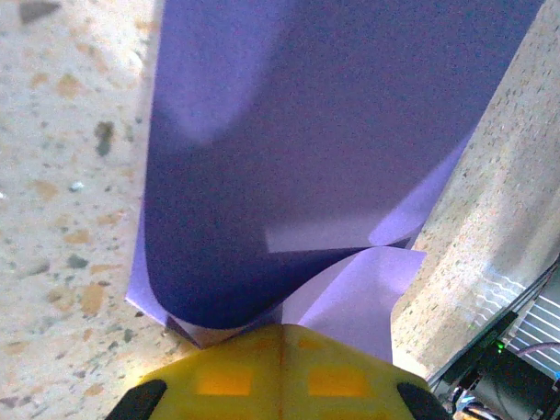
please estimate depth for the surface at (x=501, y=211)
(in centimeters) 19.2 cm
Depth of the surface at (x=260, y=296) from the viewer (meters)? 0.081 m
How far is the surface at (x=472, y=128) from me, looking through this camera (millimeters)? 116 mm
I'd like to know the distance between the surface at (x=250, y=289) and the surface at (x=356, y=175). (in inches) 1.4 in
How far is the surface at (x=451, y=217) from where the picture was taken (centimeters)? 14.3 cm
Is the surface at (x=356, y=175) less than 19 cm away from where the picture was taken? yes
